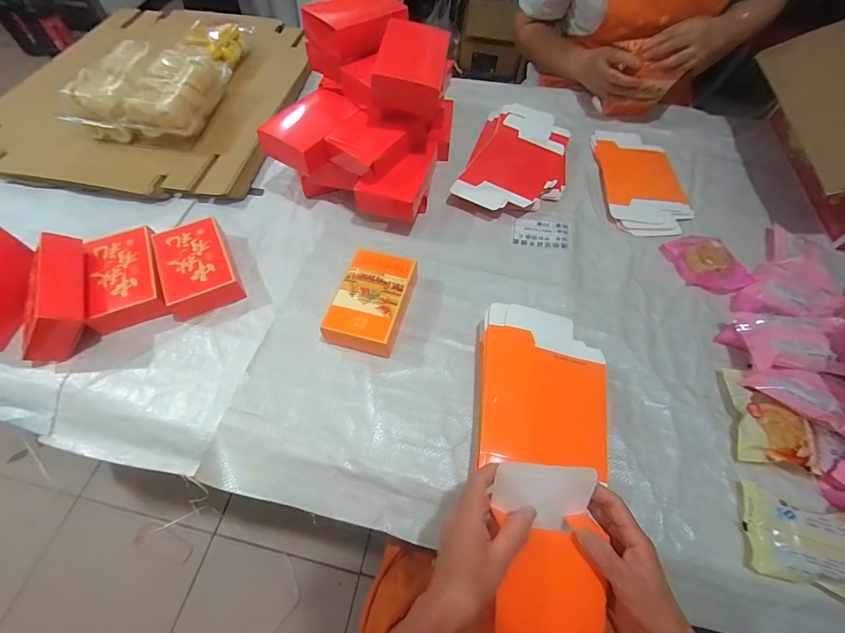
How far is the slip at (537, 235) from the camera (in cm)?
68.1
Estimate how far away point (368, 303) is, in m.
0.542
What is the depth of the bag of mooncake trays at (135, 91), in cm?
74.0
